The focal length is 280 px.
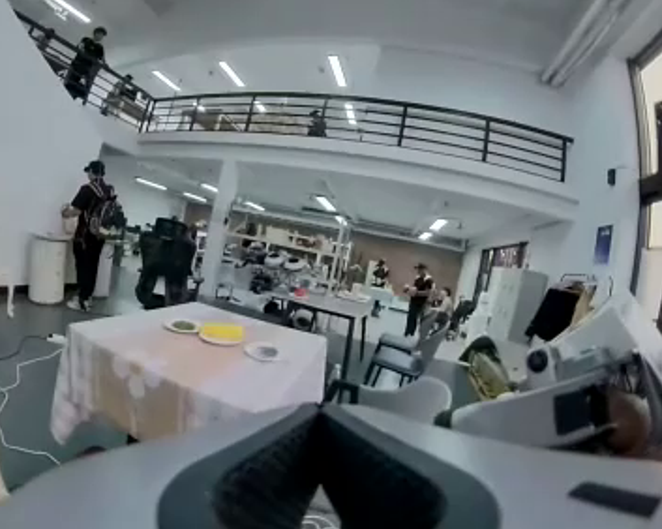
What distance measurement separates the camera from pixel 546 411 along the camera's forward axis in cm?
11.4

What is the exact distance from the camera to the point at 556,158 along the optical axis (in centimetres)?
339.2

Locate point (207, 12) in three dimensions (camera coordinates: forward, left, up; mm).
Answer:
(3708, 2131, 4456)

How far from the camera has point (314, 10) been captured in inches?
140.95

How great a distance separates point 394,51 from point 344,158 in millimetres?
2229

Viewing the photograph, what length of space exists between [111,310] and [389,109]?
15.082ft

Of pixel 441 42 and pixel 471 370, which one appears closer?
pixel 471 370

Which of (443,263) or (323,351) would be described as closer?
(323,351)

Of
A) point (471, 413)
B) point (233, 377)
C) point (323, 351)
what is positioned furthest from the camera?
point (323, 351)

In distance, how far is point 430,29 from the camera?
3.491m

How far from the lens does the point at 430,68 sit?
3.844 metres

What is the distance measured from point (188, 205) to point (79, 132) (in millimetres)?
3972

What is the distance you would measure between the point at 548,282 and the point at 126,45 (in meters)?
8.818

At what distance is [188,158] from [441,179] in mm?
4165

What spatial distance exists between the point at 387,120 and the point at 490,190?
6.006 ft

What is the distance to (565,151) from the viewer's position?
3347 mm

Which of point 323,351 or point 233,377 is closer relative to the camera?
point 233,377

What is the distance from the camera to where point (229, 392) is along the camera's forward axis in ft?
1.967

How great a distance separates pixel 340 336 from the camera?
3992 mm

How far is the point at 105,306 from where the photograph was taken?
103.79 inches

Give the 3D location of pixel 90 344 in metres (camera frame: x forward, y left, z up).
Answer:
(0.635, 0.680, -0.228)

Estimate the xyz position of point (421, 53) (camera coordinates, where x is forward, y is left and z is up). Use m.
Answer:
(3.885, -1.492, 3.446)

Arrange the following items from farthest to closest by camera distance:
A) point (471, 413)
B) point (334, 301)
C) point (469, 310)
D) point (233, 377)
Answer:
point (469, 310) > point (334, 301) > point (233, 377) > point (471, 413)
